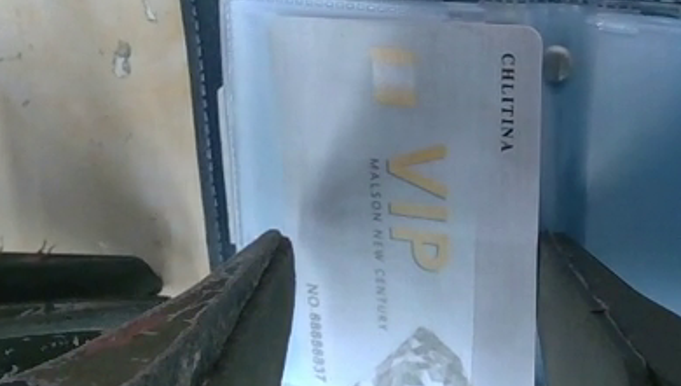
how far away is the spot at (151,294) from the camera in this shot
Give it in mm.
199
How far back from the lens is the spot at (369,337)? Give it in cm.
16.4
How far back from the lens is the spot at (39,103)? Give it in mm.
199
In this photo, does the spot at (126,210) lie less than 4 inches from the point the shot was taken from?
no
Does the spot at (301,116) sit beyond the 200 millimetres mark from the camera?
no
